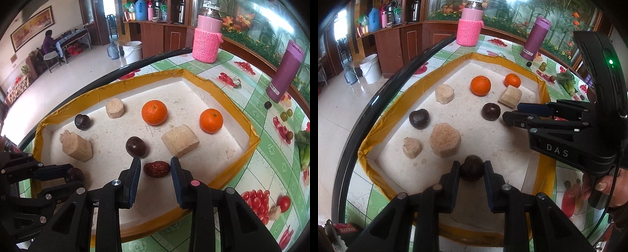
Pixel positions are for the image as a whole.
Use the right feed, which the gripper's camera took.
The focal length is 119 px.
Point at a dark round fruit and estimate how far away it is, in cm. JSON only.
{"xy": [472, 169], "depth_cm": 11.2}
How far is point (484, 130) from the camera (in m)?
0.166
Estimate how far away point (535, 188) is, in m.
0.106
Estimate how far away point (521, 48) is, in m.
0.422
